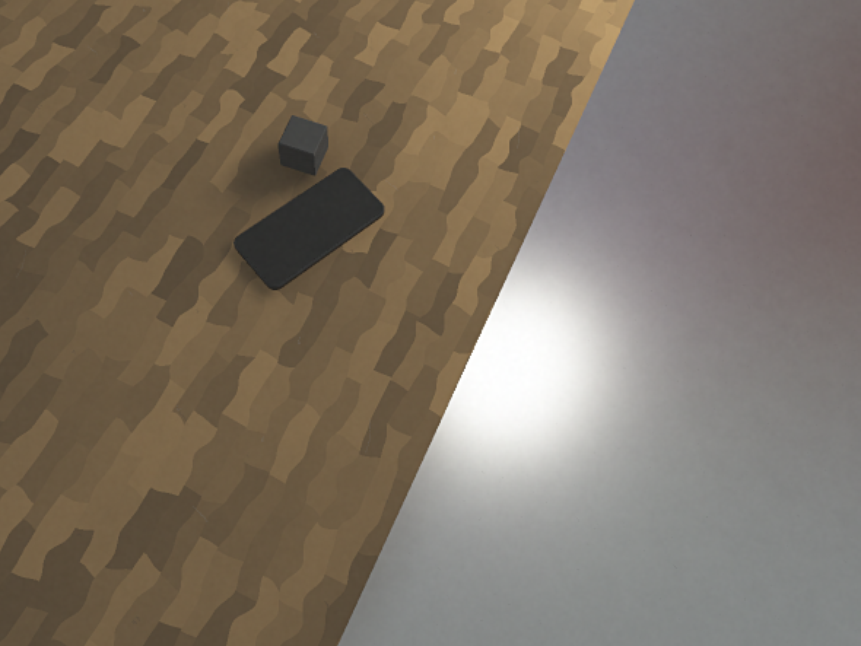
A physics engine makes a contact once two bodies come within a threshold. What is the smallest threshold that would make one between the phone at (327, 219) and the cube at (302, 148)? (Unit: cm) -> Around 1.0 centimeters
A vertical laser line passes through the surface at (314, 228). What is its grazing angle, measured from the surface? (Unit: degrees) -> Around 90 degrees
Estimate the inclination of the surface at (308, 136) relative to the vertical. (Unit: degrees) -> Around 90 degrees
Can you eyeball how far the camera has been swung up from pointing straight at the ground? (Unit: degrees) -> Around 23 degrees
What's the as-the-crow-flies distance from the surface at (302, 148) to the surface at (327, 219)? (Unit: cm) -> Around 7.4 centimeters
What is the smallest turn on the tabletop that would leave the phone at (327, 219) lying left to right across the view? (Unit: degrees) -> Around 42 degrees
